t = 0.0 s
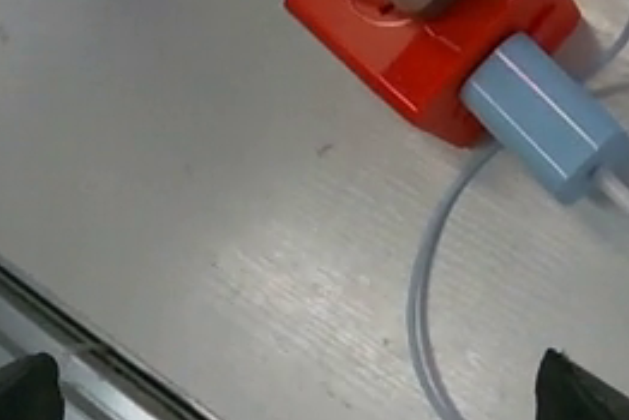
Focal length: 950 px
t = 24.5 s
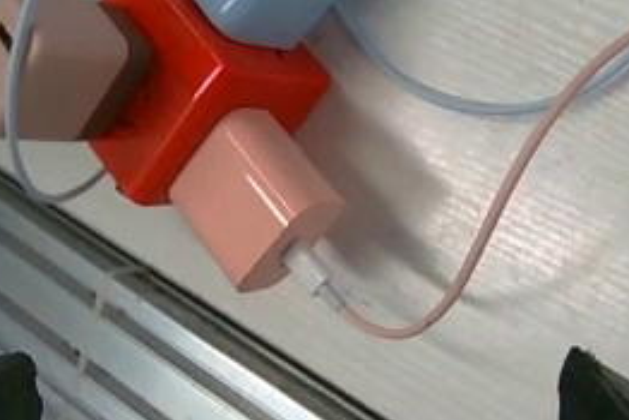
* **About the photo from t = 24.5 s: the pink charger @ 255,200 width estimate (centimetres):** 4.2
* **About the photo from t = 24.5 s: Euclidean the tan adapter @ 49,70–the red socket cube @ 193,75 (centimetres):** 4.2
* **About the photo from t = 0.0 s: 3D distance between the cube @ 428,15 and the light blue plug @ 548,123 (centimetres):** 4.5
